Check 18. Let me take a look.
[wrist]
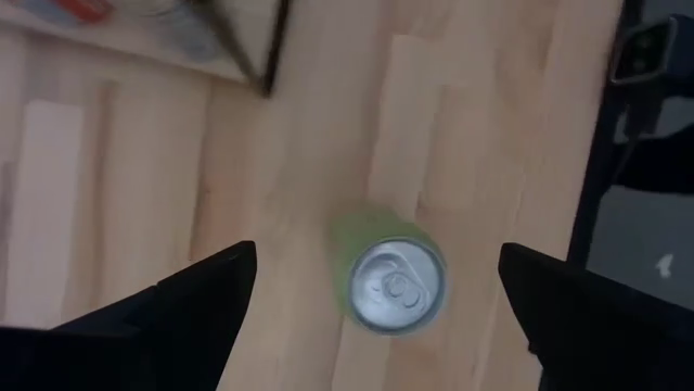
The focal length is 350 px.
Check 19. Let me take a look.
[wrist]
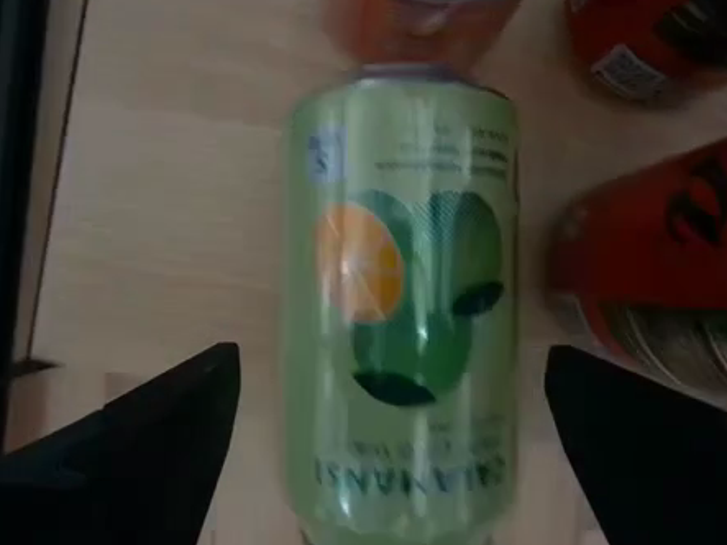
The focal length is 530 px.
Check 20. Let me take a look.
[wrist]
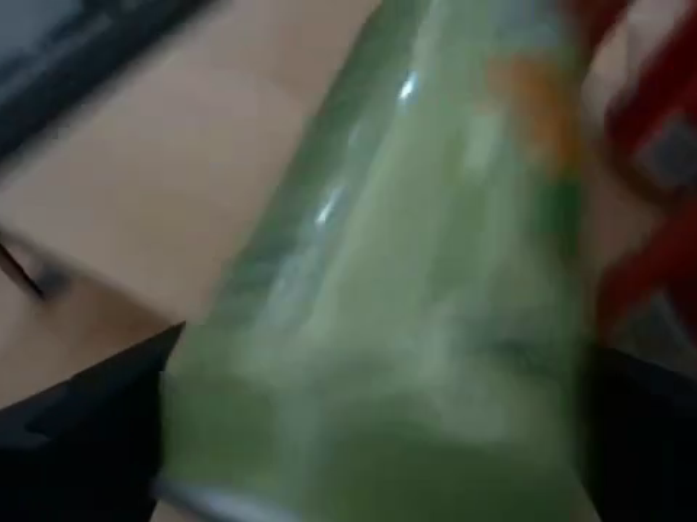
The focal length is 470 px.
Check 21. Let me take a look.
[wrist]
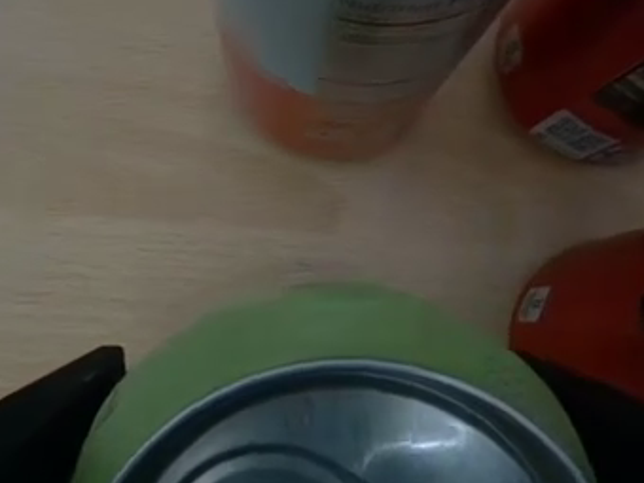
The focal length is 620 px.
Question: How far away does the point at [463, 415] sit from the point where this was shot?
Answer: Measured from the camera, the point at [463, 415] is 7.0 cm away.

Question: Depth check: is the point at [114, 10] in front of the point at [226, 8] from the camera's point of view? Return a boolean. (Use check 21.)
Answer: False

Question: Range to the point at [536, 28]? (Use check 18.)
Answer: From where the picture was taken, the point at [536, 28] is about 30.4 cm away.

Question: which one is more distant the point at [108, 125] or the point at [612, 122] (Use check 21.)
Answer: Between the point at [108, 125] and the point at [612, 122], the one lying at greater depth is the point at [108, 125].

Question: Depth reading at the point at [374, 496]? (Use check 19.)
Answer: In camera coordinates, the point at [374, 496] has a depth of 12.1 cm.

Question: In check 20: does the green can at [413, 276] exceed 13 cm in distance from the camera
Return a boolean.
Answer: False

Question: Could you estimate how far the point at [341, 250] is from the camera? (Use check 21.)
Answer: The distance between the lens and the point at [341, 250] is 19.6 cm.

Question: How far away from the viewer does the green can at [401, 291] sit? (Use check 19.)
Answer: The green can at [401, 291] has a depth from the camera of 12.0 cm.

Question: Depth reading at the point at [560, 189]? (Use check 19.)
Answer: The picture puts the point at [560, 189] at a depth of 18.9 cm.

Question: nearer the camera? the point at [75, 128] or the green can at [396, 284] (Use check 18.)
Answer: Comparing the point at [75, 128] and the green can at [396, 284], the smaller distance from the camera belongs to the green can at [396, 284].

